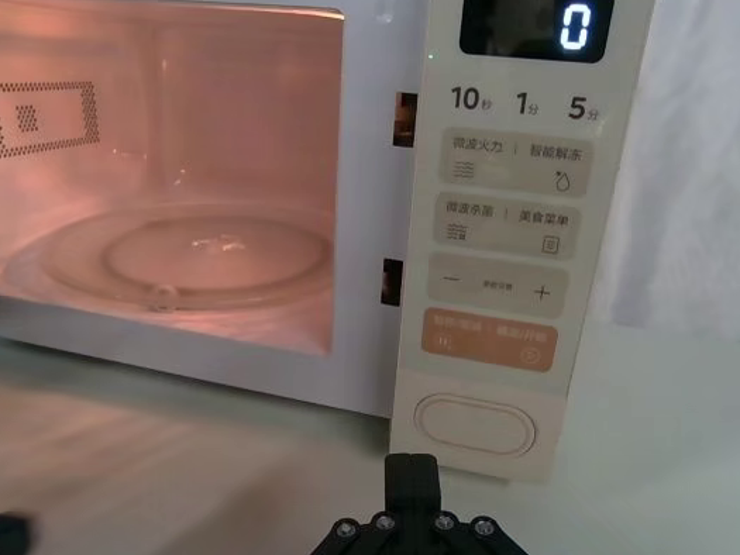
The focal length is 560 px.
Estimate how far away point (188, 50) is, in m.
0.540
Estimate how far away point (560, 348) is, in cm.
23.8
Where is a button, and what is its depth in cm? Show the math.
Pixel: (460, 421)
Endpoints: (415, 413), (535, 437)
Span in the image = √((535 − 415)² + (437 − 413)²) = 122 px
Actual span ≈ 5.7 cm
Depth = focal length × actual span ÷ span in the image = 560 × 5.7 ÷ 122 = 26.2 cm
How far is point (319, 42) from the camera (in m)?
0.514
